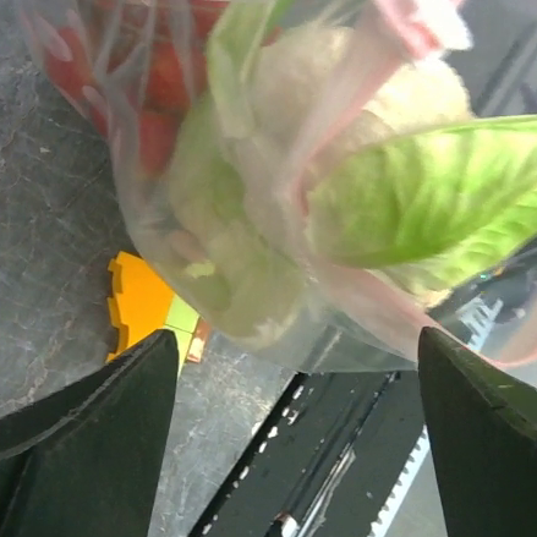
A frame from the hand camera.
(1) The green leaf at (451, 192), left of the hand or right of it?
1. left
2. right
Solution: 2
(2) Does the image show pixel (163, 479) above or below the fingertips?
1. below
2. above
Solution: 1
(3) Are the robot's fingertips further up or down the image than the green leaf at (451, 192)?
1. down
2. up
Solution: 1
